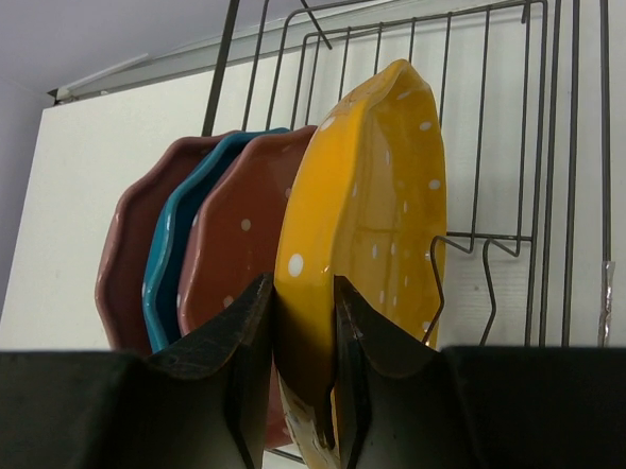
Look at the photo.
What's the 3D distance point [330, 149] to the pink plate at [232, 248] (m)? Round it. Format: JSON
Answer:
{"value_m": 0.09}
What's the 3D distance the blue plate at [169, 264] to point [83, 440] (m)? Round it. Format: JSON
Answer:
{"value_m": 0.18}
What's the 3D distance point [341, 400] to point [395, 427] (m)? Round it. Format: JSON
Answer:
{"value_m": 0.05}
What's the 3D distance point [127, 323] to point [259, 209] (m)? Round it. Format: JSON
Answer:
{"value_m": 0.09}
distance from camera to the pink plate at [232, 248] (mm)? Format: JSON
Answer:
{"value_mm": 210}
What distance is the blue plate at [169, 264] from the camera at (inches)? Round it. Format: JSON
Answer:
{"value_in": 8}
